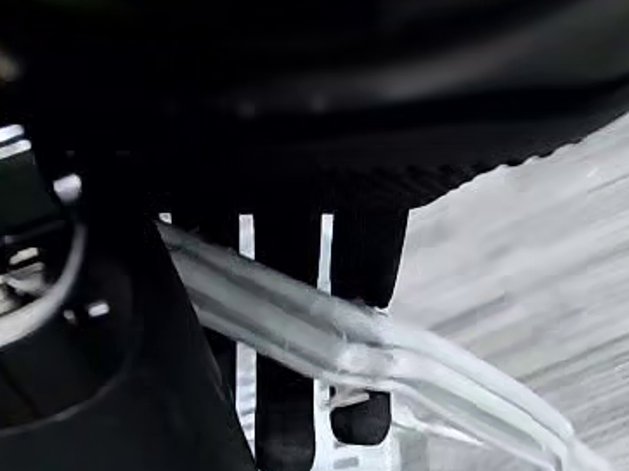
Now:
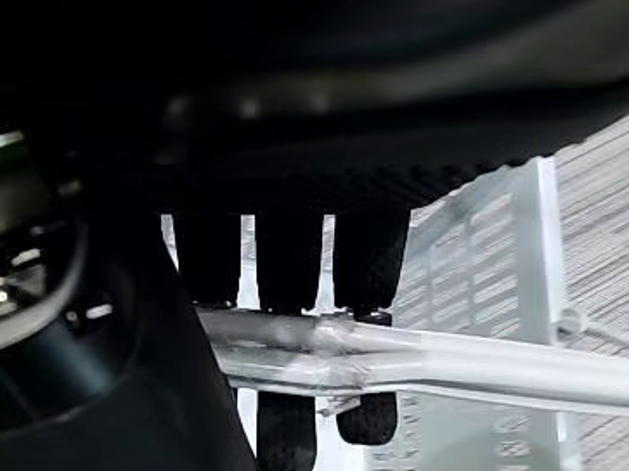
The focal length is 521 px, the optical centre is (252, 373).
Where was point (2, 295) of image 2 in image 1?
moved
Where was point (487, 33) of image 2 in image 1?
on the gripper
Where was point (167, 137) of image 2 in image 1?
on the gripper
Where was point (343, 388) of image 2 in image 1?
moved
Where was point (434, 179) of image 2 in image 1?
on the gripper
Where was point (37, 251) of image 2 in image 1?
on the gripper
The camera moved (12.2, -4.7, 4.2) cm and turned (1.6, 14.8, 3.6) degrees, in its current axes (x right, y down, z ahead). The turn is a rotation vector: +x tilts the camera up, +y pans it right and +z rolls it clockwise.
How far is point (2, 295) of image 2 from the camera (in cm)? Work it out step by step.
Same point in image 1: it moved, so can't triangulate
Depth by eye ≈ 5.6 cm
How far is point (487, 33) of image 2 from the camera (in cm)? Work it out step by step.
Same point in image 1: it moves with the camera, so can't triangulate
Depth by eye ≈ 4.7 cm
